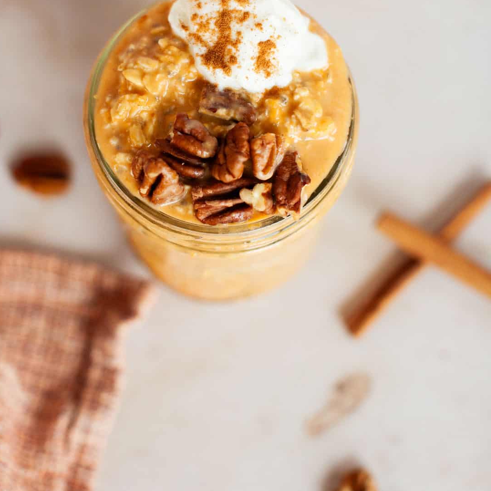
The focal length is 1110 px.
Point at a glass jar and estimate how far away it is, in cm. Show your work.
Location: (219, 243)
Edge pixels: (99, 182), (308, 253)
Size in pixels = √((308 - 99)² + (253 - 182)²) = 221 px
True size ≈ 7.1 cm
Depth = focal length · true size / size in pixels = 1110 · 7.1 / 221 = 35.7 cm
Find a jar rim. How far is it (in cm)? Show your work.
Location: (188, 225)
Edge pixels: (84, 117), (313, 215)
Size in pixels = √((313 - 84)² + (215 - 117)²) = 249 px
True size ≈ 7.7 cm
Depth = focal length · true size / size in pixels = 1110 · 7.7 / 249 = 34.3 cm
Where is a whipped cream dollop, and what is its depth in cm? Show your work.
Location: (245, 36)
Edge pixels: (169, 10), (327, 63)
Size in pixels = √((327 - 169)² + (63 - 10)²) = 167 px
True size ≈ 5.1 cm
Depth = focal length · true size / size in pixels = 1110 · 5.1 / 167 = 33.9 cm
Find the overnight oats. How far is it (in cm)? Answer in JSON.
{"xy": [223, 135], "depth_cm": 33.5}
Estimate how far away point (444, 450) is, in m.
0.429
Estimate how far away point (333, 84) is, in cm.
34.6
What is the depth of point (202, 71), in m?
0.338
